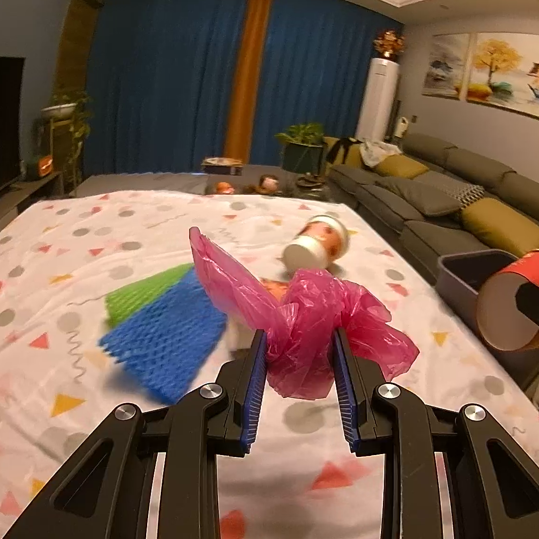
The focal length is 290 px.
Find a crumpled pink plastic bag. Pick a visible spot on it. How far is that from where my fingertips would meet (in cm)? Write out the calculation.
Where the fingertips would meet: at (300, 342), depth ≈ 13.1 cm
Crumpled pink plastic bag: at (319, 326), depth ≈ 10.9 cm
Ahead = object depth − fingertip depth = 10.9 − 13.1 = -2.2 cm
Right of the fingertips ≈ 0.7 cm
Down from the fingertips ≈ -1.2 cm
Straight-line distance = √(ahead² + right² + down²) = √((-2.2)² + 0.7² + (-1.2)²) = 2.6 cm
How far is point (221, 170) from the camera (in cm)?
162.5
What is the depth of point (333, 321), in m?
0.111
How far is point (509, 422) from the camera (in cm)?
20.6
